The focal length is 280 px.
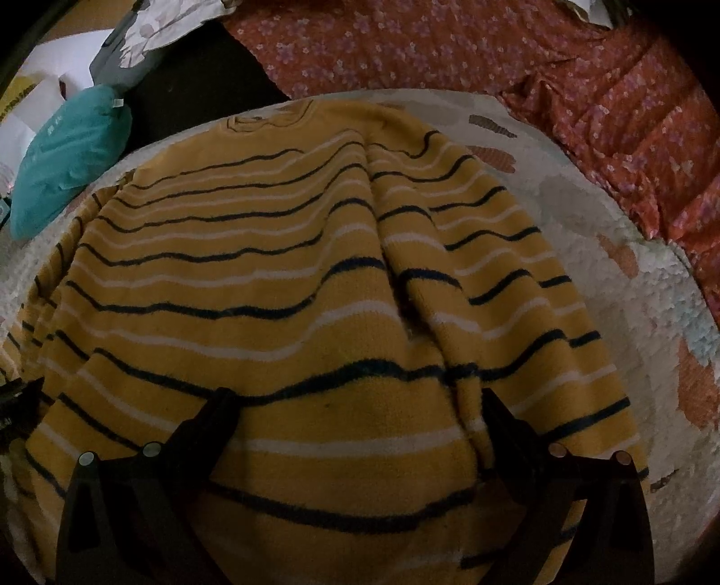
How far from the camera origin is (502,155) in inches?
9.57

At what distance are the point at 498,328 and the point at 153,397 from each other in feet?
0.534

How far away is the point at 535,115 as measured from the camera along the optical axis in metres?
0.322

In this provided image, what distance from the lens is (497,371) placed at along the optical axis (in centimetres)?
10.7

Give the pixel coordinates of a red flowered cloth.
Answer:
(495,50)

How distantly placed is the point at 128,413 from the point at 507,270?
203 millimetres

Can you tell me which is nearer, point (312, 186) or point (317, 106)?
point (312, 186)

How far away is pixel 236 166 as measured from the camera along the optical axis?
0.208 metres

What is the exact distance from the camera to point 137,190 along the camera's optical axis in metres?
0.211

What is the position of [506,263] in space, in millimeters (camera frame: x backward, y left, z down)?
(-133, -82, -25)

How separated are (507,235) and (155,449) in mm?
207

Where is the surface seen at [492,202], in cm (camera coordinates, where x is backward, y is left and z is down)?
(-17.1, -9.8, -7.6)

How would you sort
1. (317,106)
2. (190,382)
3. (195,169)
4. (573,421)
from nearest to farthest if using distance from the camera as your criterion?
(573,421), (190,382), (195,169), (317,106)

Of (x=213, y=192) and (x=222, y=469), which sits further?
(x=213, y=192)

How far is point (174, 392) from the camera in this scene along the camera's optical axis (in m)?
0.098

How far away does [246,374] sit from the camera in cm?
10.3

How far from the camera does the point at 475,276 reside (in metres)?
0.137

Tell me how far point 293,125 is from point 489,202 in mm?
216
